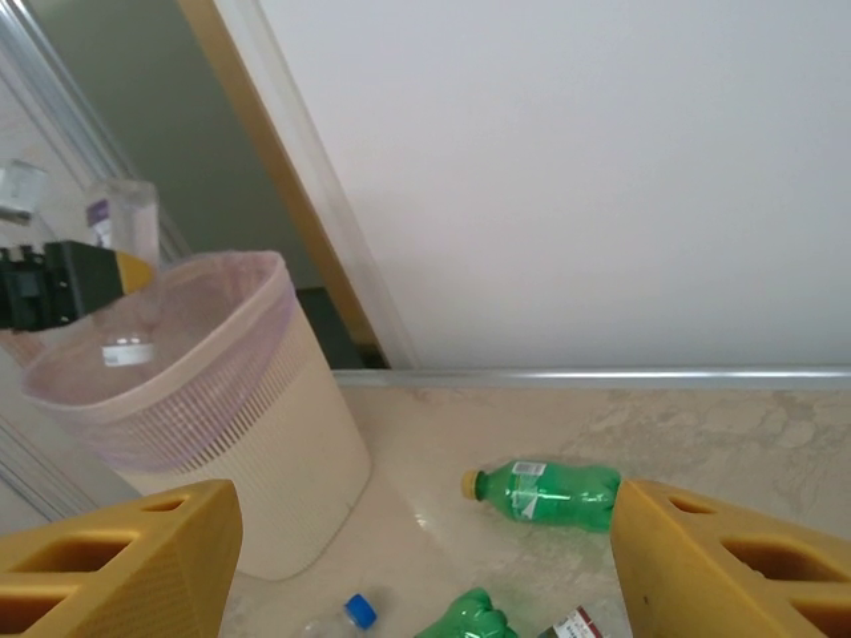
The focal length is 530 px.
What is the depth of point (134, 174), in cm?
78.6
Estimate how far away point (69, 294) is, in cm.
39.2
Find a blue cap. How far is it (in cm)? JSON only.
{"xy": [362, 612], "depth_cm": 48.6}
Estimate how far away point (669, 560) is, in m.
0.074
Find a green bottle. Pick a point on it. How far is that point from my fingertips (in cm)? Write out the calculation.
Where the fingertips would meet: pixel (426, 504), depth ≈ 9.4 cm
Green bottle: pixel (529, 491), depth ≈ 50.4 cm
Ahead = object depth - fingertip depth = 50.4 - 9.4 = 41.0 cm
Right of the fingertips ≈ 10.3 cm
Down from the fingertips ≈ 13.5 cm
Straight-line distance = sqrt(ahead^2 + right^2 + down^2) = sqrt(41.0^2 + 10.3^2 + 13.5^2) = 44.4 cm
